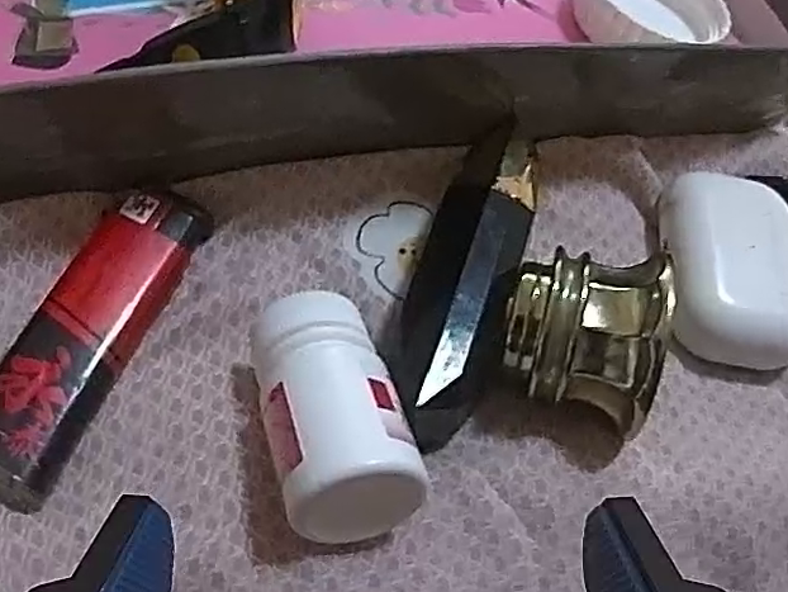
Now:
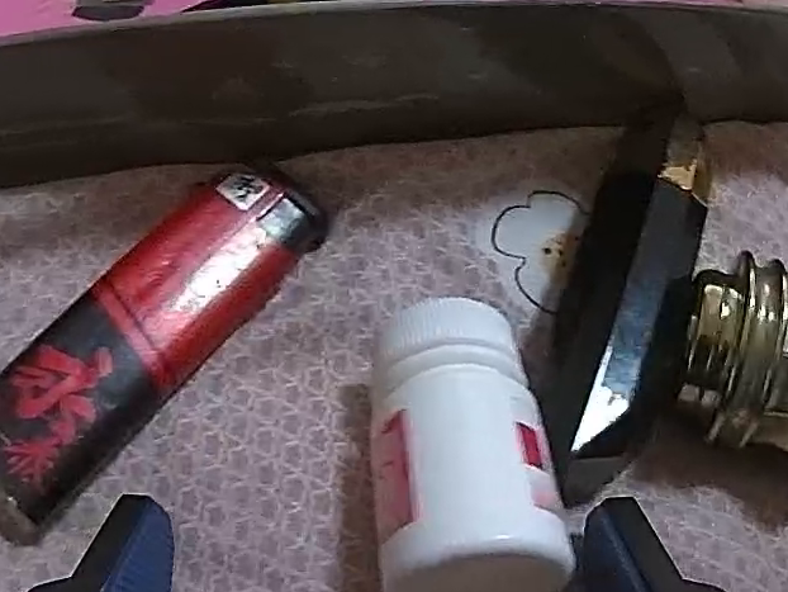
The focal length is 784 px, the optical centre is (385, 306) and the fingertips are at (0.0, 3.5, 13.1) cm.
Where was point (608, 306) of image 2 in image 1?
[446, 293]
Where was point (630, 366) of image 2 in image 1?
[464, 339]
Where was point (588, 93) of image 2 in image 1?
[436, 120]
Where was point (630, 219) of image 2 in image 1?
[466, 224]
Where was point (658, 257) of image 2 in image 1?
[488, 254]
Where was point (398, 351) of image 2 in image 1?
[277, 333]
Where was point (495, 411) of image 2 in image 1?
[355, 375]
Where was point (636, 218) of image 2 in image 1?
[471, 223]
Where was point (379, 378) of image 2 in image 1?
[262, 354]
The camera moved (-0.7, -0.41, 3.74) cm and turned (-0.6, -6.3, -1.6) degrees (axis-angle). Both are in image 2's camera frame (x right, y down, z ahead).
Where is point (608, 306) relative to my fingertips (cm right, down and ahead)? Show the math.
Same point in image 1: (446, 293)
Lens distortion: too large to triangulate
Depth by eye ~ 13.4 cm
Right of the camera = (x - centre x) * depth / focal length = (608 - 385) * 13.4 / 784 = 3.8 cm
Down from the camera = (y - centre y) * depth / focal length = (306 - 306) * 13.4 / 784 = 0.0 cm
Offset = (right, down, depth) - fingertips = (3.8, 0.0, 13.4) - (0.0, 3.5, 13.1) = (3.8, -3.5, 0.3) cm
Between the fingers? no
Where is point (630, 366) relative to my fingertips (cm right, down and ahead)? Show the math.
Same point in image 1: (464, 339)
Lens distortion: too large to triangulate
Depth by eye ~ 12.7 cm
Right of the camera = (x - centre x) * depth / focal length = (630 - 385) * 12.7 / 784 = 4.0 cm
Down from the camera = (y - centre y) * depth / focal length = (366 - 306) * 12.7 / 784 = 1.0 cm
Offset = (right, down, depth) - fingertips = (4.0, 1.0, 12.7) - (0.0, 3.5, 13.1) = (4.0, -2.5, -0.4) cm
Between the fingers? no
